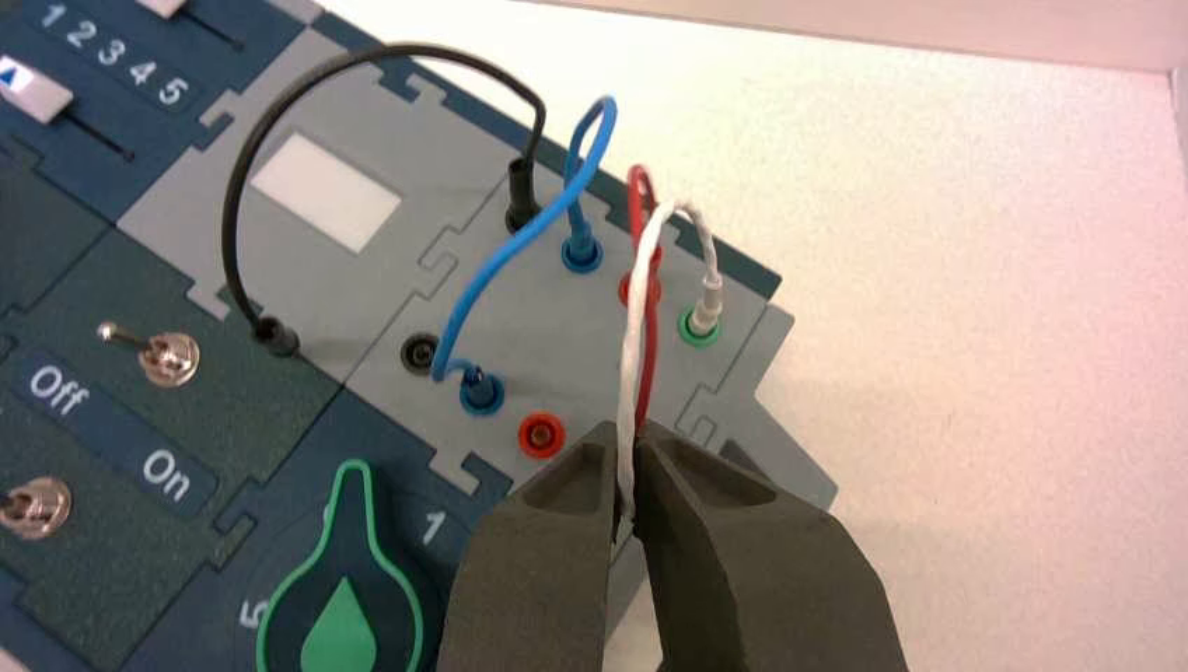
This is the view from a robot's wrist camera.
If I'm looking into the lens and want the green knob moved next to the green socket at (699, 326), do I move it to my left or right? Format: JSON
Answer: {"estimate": "left"}
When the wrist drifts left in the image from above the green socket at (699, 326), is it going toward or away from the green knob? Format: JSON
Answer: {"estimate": "toward"}
